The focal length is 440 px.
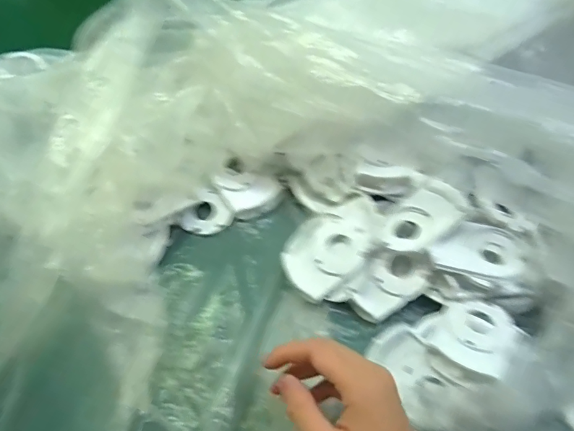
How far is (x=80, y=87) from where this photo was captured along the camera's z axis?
414 mm

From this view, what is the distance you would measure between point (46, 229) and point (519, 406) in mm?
406

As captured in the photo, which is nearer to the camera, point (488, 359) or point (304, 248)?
point (488, 359)

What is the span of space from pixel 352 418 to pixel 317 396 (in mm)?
77

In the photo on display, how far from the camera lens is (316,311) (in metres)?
0.414

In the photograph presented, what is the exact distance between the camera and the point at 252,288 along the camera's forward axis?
0.426m

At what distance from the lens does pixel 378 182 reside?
439 mm

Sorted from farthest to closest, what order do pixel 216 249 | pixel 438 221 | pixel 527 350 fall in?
pixel 216 249 → pixel 438 221 → pixel 527 350

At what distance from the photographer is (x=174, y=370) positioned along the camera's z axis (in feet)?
1.255

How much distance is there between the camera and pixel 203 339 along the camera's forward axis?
395mm

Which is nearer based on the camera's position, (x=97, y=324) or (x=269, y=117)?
(x=97, y=324)

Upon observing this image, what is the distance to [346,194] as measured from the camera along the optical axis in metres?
0.446

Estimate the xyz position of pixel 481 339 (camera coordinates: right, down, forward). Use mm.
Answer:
(166, 106, 375)

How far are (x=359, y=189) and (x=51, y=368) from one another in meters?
0.319

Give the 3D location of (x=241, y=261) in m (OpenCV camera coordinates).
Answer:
(-0.046, 0.046, 0.443)

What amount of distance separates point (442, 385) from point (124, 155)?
33.3cm

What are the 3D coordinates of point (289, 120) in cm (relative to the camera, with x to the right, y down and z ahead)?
(0.2, -10.0, 46.5)

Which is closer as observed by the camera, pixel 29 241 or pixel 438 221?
pixel 29 241

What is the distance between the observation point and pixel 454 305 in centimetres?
39.9

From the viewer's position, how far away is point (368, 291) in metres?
0.413

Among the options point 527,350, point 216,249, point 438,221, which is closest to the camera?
point 527,350

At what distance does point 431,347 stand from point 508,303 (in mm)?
101

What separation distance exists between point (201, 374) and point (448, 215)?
0.264 m
